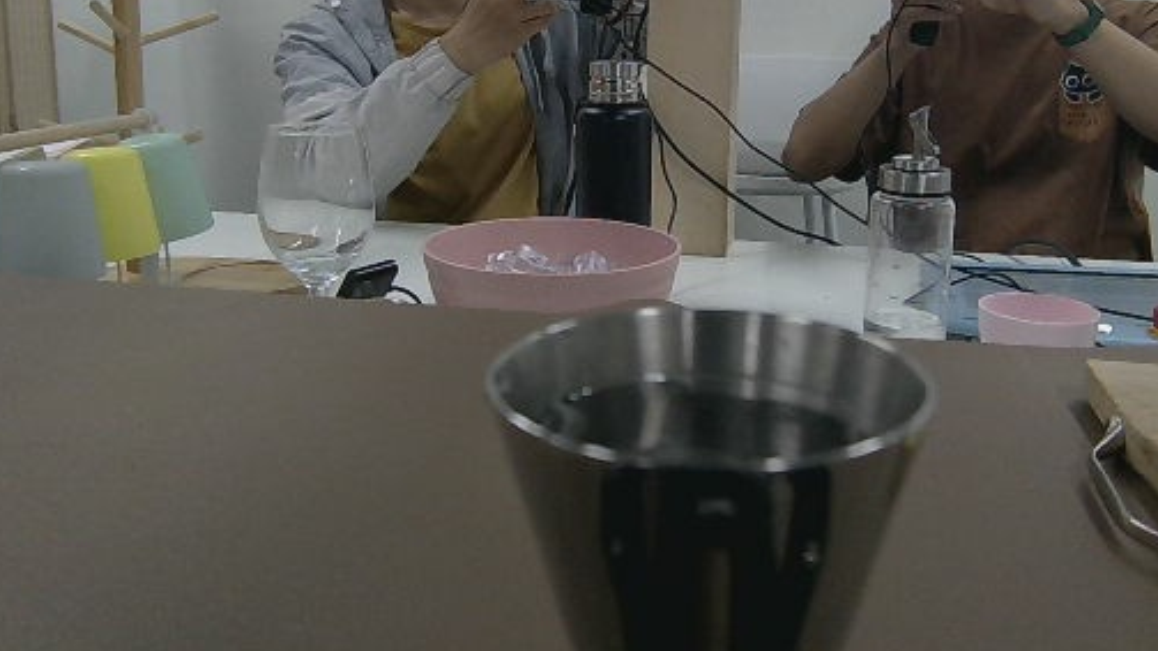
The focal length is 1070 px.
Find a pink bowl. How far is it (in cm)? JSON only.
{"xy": [454, 284], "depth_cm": 74.1}
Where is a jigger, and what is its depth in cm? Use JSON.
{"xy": [689, 560], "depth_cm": 19.4}
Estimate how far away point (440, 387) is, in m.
0.49
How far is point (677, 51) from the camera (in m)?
1.17
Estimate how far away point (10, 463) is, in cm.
40.5
